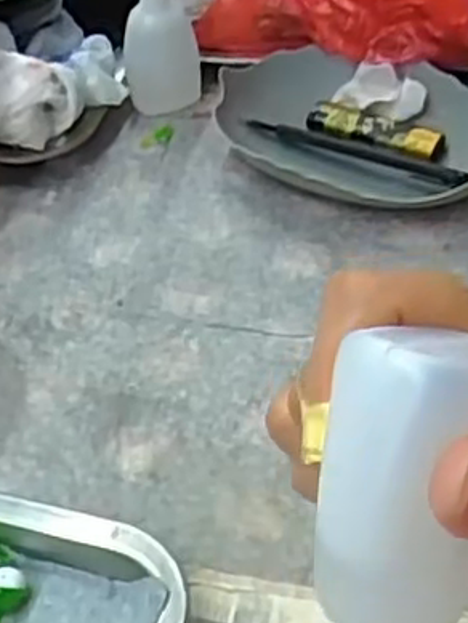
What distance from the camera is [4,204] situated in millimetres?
554

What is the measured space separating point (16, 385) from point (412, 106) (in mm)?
278

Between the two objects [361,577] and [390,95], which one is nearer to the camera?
[361,577]

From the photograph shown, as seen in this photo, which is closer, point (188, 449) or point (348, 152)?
point (188, 449)

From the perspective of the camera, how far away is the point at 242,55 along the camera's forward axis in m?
0.620

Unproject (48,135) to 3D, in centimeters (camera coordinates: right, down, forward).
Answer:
(-10.5, -9.9, 55.4)

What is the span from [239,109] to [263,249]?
4.21 inches

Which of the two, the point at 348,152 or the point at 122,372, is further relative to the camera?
the point at 348,152

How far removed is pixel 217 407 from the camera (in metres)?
0.435

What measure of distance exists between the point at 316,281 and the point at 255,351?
0.184ft

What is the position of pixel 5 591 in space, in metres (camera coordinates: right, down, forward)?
(-0.086, 0.105, 0.355)

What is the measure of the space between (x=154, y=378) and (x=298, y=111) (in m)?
0.218

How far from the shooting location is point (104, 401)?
44.1 cm

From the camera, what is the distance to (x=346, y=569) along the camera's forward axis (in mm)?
182

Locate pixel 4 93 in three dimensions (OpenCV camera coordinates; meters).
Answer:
(-0.127, -0.119, 0.541)

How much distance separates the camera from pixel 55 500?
0.404m

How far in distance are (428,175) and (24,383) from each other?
0.240m

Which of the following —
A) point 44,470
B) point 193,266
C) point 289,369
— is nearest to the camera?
point 44,470

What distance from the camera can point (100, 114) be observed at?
56.9cm

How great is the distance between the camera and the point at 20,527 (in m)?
0.369

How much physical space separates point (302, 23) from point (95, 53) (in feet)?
0.412

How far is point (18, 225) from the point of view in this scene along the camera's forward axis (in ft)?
1.766

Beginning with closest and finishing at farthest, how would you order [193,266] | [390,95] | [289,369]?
1. [289,369]
2. [193,266]
3. [390,95]
